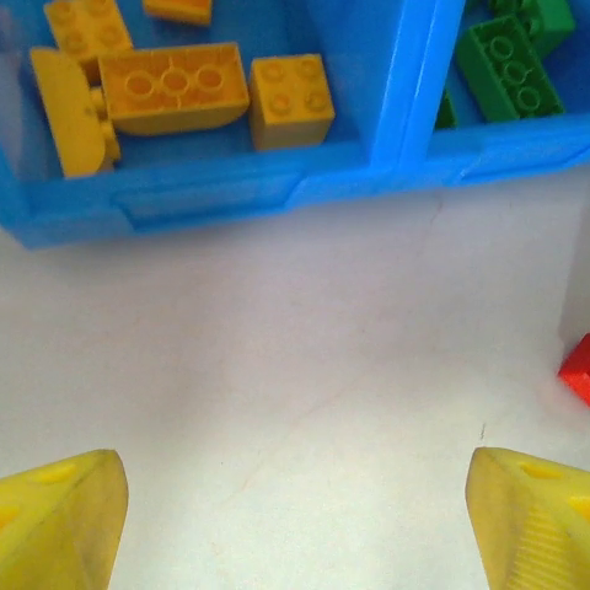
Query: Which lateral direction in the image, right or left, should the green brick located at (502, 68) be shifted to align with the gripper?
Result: Left.
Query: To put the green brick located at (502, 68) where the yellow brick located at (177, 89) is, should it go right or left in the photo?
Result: Left.
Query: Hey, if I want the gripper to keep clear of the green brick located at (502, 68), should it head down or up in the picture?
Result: Down.
